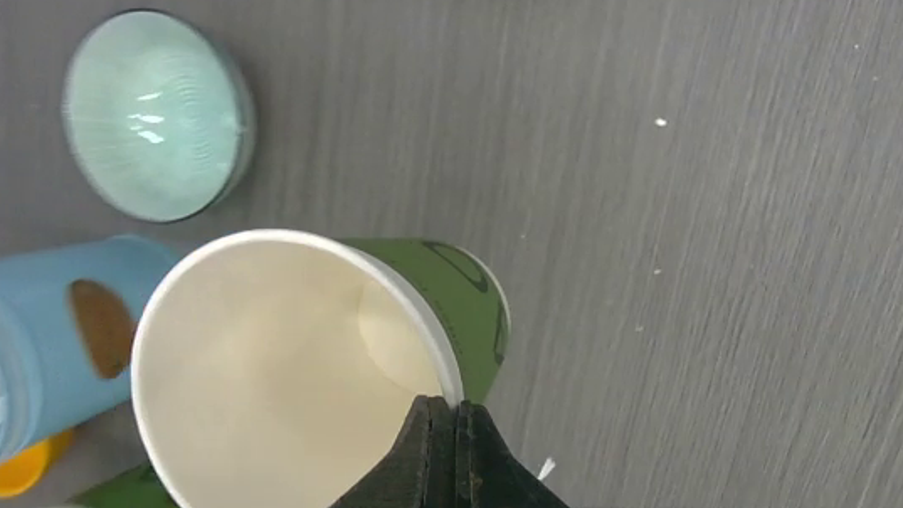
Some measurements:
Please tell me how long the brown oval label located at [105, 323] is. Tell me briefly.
Probably 5.3 cm.
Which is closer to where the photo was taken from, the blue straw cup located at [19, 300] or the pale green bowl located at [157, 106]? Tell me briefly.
The blue straw cup, it seems.
